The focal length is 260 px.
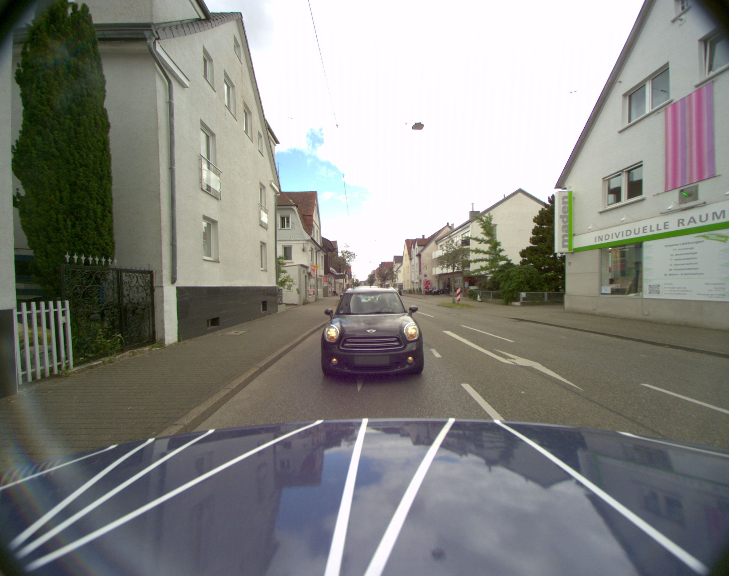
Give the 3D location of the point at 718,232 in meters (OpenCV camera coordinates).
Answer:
(10.64, -1.76, 7.72)

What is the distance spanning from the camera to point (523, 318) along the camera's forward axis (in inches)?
494

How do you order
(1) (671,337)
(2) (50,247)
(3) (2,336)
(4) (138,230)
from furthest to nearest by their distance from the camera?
(1) (671,337) → (4) (138,230) → (2) (50,247) → (3) (2,336)

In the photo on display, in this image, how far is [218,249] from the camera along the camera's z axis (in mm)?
8760

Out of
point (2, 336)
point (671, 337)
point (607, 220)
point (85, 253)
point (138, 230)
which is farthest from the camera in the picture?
point (607, 220)

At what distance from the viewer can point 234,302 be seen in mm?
9828

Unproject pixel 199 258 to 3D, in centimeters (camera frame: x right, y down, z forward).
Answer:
(-502, -97, 772)

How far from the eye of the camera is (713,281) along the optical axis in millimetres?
7866

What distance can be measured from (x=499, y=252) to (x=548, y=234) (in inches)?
295

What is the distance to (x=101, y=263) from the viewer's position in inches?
199

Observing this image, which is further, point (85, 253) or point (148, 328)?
point (148, 328)

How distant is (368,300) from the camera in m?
5.33

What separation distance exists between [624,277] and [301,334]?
47.5 feet

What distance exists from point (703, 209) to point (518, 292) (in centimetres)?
1021

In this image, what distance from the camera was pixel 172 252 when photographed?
6.51 m

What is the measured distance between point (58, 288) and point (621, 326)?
1547 cm

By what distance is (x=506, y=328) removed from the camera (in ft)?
33.0

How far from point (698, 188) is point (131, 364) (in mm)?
16611

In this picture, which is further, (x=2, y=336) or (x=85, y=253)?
(x=85, y=253)

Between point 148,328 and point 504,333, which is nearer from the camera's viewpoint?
point 148,328

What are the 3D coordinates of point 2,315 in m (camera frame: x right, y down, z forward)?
(-4.81, 0.32, 3.39)

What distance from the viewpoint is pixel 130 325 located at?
5710 millimetres

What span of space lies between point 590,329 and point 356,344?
9.86 meters
